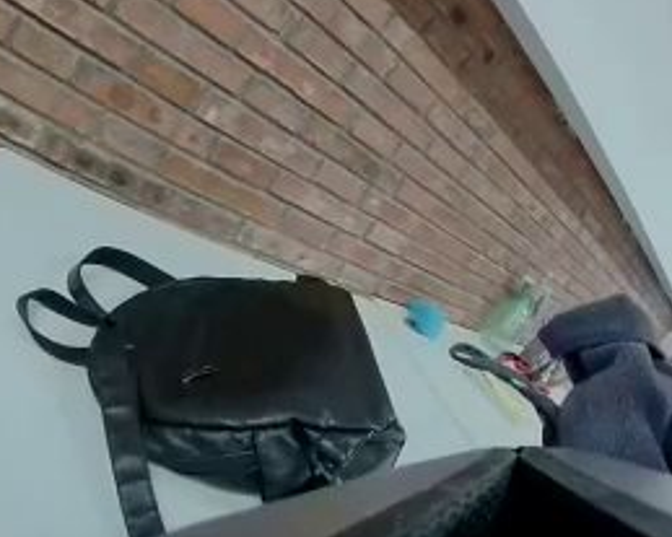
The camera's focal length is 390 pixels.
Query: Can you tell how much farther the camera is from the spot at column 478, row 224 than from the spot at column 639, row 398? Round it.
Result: 90 centimetres
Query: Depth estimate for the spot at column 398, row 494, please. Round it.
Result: 8 centimetres
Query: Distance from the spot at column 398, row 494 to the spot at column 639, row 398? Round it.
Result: 10 centimetres
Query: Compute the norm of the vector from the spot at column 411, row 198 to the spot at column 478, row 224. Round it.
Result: 24 centimetres
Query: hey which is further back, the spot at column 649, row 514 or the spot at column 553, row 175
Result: The spot at column 553, row 175
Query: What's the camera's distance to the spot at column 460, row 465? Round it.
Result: 9 centimetres
